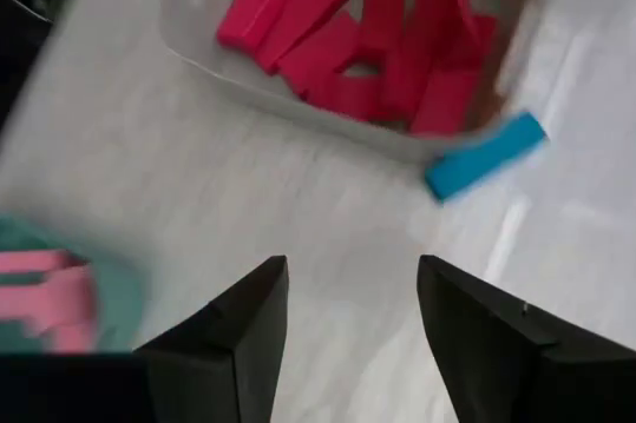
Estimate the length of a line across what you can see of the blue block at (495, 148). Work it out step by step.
True size ≈ 7.6 cm
Edges: (430, 187), (538, 124)
Size in the image = √((538 - 430)² + (187 - 124)²) = 125 px
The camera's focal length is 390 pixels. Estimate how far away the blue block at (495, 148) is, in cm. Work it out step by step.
Depth = focal length × true size / size in the image = 390 × 7.6 / 125 = 23.7 cm
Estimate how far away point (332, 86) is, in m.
0.26
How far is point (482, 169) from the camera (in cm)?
23.9
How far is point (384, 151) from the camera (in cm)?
26.5
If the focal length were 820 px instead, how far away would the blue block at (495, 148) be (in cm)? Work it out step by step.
Depth = focal length × true size / size in the image = 820 × 7.6 / 125 = 49.9 cm
